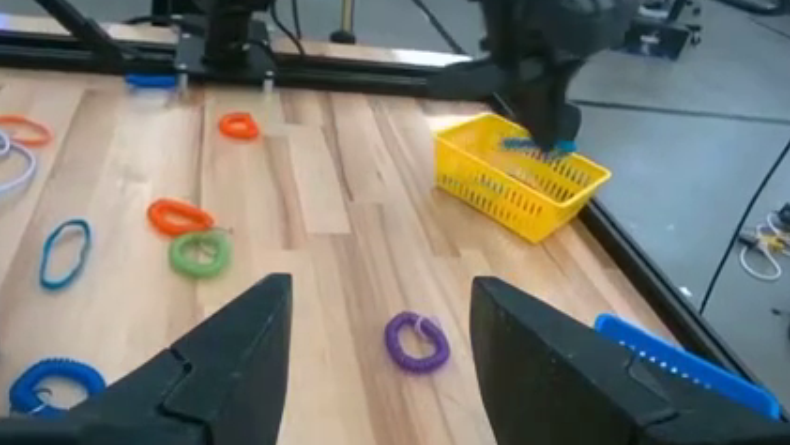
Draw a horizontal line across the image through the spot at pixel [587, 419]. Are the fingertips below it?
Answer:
no
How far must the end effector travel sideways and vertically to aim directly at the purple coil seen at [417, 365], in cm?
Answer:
right: 5 cm, down: 21 cm
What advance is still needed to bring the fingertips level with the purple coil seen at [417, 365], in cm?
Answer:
26 cm
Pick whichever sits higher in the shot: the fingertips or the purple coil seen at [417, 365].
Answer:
the fingertips
